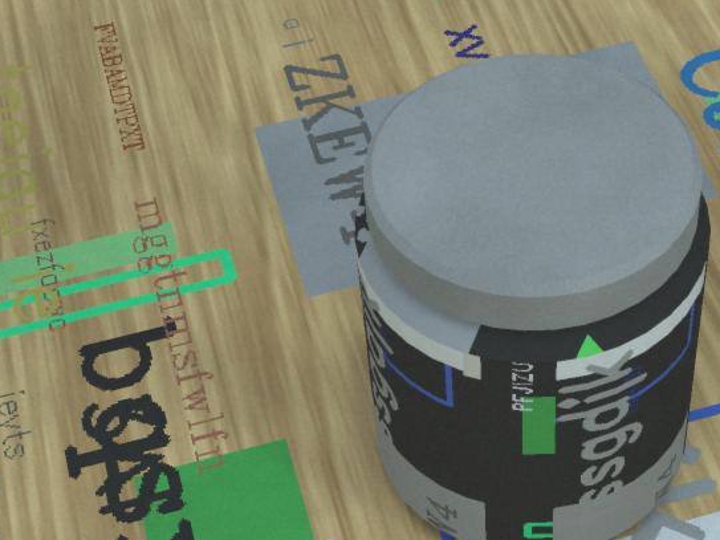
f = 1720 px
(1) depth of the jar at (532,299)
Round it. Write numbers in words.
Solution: Fourteen inches
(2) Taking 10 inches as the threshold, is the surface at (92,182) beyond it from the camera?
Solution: Yes
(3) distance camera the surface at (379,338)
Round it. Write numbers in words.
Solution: Sixteen inches
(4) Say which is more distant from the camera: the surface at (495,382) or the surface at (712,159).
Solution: The surface at (712,159)
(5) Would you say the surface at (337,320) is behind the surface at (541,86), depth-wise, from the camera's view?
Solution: Yes
